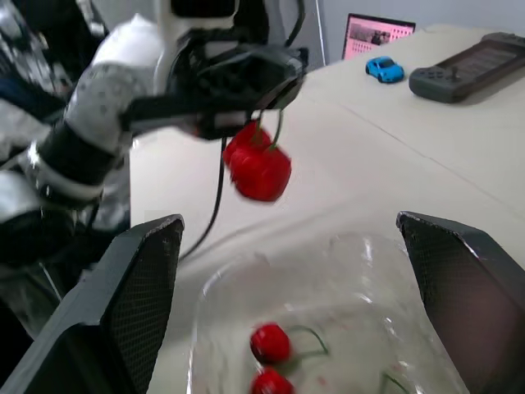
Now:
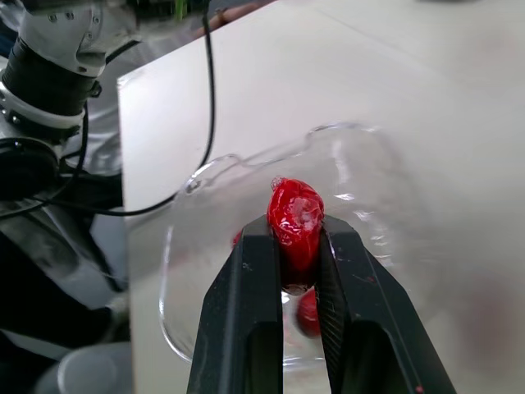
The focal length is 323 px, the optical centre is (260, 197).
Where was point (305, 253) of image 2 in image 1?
moved
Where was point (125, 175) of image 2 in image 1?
hidden
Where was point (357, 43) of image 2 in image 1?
[366, 136]
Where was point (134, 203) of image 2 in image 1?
hidden
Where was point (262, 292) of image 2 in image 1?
on the gripper
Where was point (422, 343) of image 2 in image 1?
on the gripper
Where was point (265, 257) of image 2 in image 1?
on the gripper
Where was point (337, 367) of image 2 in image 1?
on the gripper
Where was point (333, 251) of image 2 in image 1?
on the gripper
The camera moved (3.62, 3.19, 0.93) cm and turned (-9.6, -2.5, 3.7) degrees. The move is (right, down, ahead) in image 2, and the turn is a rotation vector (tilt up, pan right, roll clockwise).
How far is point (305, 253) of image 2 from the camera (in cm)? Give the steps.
Same point in image 1: it moved, so can't triangulate
Depth by eye: about 7.6 cm
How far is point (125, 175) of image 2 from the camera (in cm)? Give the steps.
Same point in image 1: hidden, so can't triangulate
Depth by eye: about 43.2 cm
